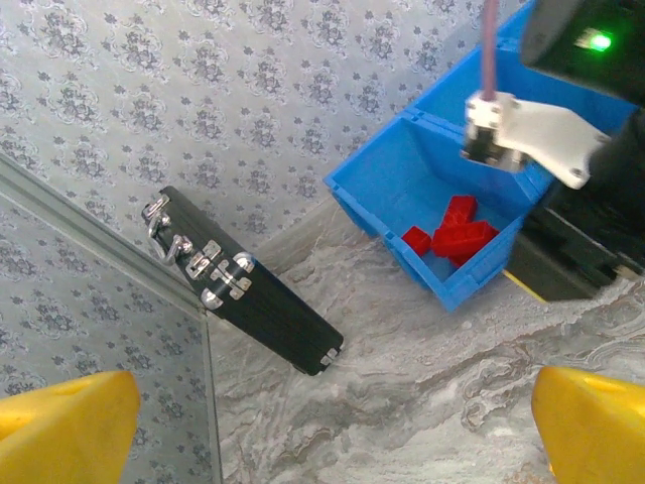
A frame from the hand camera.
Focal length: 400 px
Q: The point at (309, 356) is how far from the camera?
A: 46.8 centimeters
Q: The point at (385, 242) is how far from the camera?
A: 44.6 centimeters
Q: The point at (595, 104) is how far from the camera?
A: 45.5 centimeters
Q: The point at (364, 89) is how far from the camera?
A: 64.4 centimeters
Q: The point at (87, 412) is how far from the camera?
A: 7.6 centimeters
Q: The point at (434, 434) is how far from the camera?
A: 39.8 centimeters
